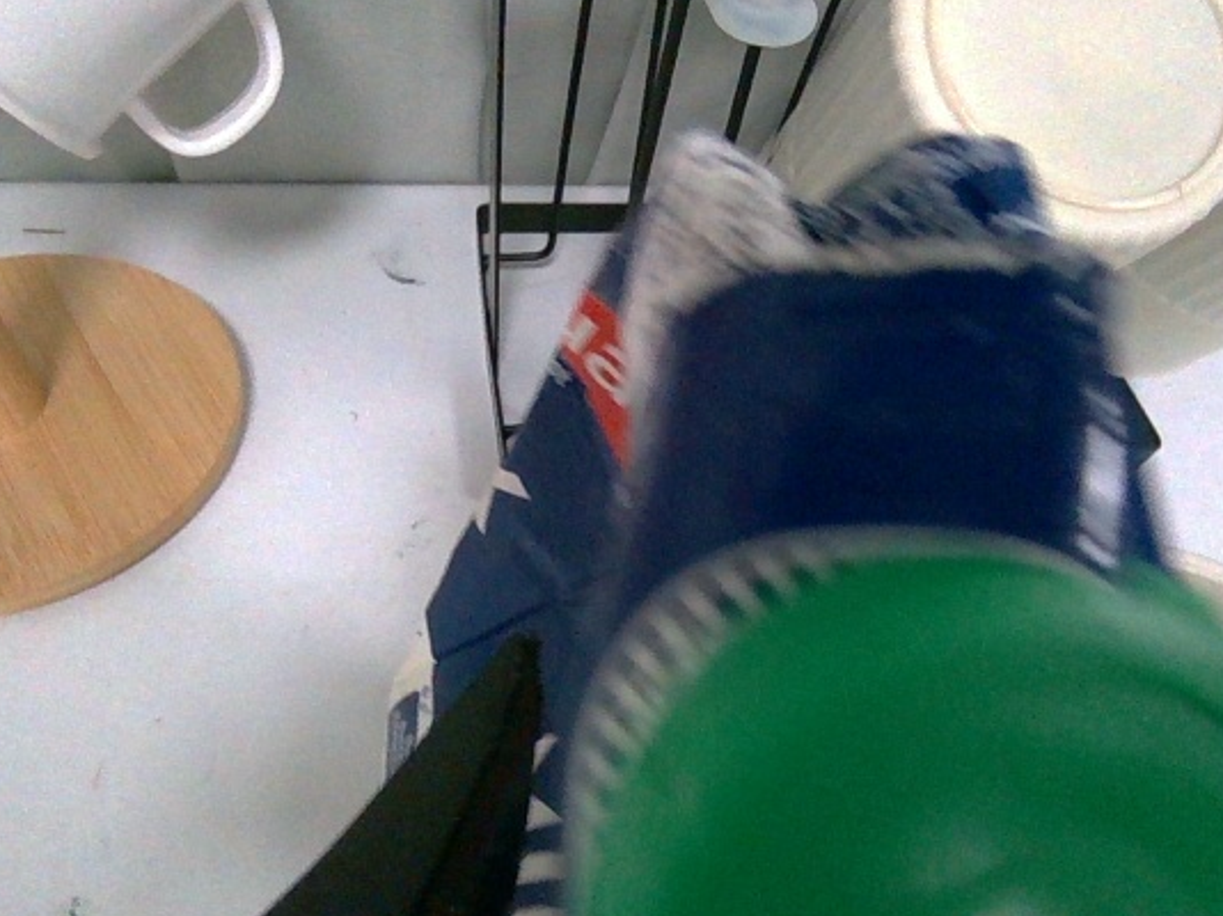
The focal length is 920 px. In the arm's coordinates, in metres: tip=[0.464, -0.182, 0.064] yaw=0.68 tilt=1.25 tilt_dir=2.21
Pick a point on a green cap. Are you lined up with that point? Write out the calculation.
Green cap: pixel (953, 779)
Going straight down, the gripper lands at: (703, 641)
Gap right in the image: about 0.012 m
Gap up in the image: about -0.025 m
Image right, in the arm's axes = (cos(yaw), sin(yaw)) = (cos(0.68), sin(0.68)) = (0.778, 0.629)
Image up, in the arm's axes = (-sin(yaw), cos(yaw)) = (-0.629, 0.778)
Move = gap right * image right + gap up * image up = 0.012 * (0.778, 0.629) + (-0.025) * (-0.629, 0.778) = (0.025, -0.012) m
Target = tip + move = (0.464, -0.182) + (0.025, -0.012) = (0.489, -0.194) m
Length of the move = sqrt(0.025^2 + (-0.012)^2) = 0.028 m
Lined up (within 0.02 m)? 0.028 >= 0.02, so no
